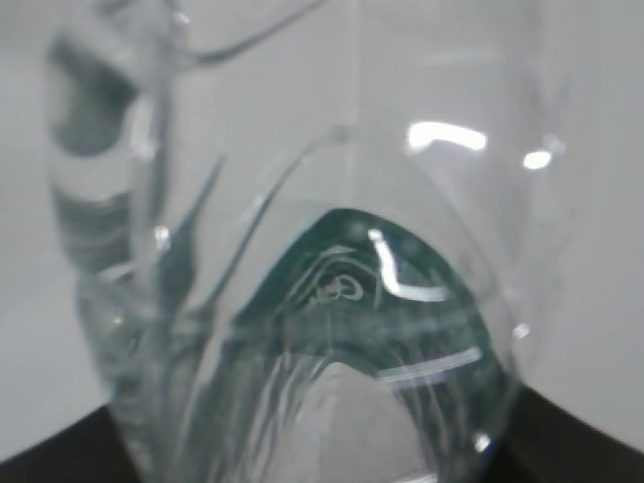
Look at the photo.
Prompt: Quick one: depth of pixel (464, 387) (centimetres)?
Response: 8.5 cm.

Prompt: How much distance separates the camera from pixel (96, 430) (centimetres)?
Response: 7.1 cm.

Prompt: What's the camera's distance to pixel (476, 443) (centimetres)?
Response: 7.2 cm.

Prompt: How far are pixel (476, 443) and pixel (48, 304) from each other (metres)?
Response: 0.211 m.

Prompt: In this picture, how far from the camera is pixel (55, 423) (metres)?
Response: 0.246 m.

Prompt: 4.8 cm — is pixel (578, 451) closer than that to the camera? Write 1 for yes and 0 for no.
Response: 0

